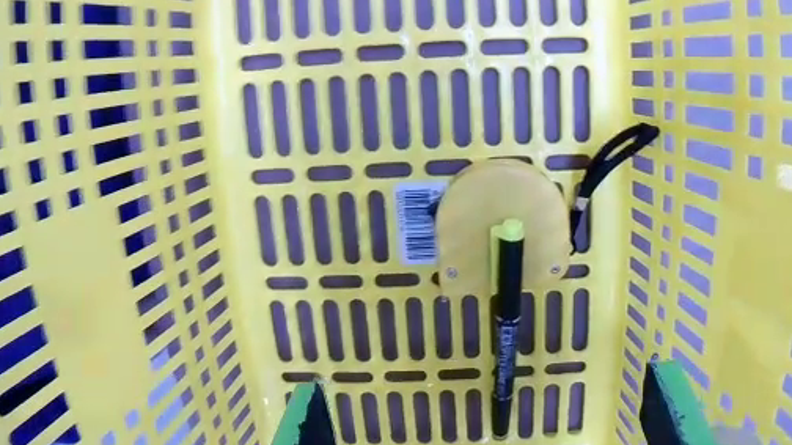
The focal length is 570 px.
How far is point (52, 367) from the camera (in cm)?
14.1
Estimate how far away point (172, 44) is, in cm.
21.2
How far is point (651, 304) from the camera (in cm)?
23.6
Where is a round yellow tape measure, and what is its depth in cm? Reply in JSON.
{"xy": [497, 225], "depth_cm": 23.3}
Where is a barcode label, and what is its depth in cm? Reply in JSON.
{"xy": [420, 222], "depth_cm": 26.3}
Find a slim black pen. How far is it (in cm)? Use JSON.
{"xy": [505, 334], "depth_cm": 24.7}
